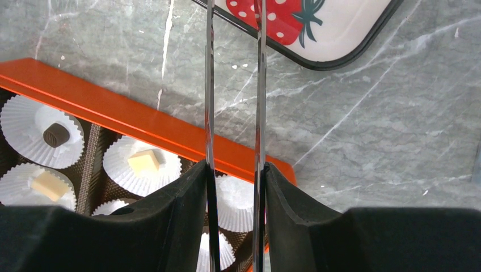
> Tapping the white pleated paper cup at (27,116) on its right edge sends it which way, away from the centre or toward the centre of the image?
away from the centre
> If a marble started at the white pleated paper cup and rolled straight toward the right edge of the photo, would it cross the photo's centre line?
yes
